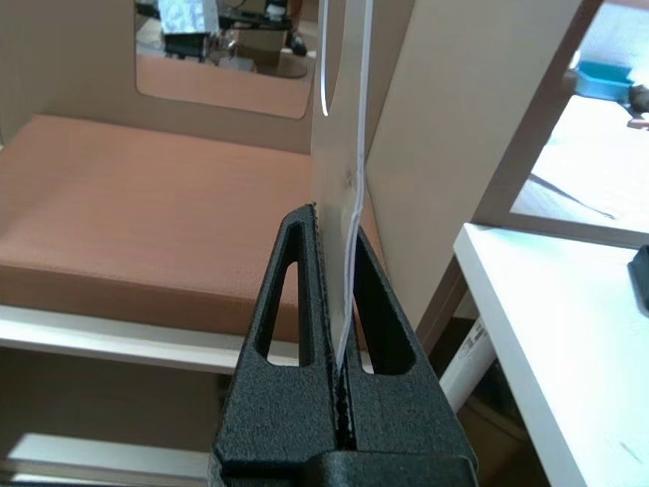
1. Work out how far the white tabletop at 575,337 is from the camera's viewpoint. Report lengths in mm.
429 mm
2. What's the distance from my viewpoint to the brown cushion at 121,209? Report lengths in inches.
28.9 in
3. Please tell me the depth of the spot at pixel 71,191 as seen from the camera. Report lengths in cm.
73.6 cm
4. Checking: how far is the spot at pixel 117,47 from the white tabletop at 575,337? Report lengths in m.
0.848 m
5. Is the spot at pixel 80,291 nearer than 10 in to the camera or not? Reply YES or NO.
NO
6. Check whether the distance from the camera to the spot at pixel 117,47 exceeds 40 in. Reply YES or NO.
NO
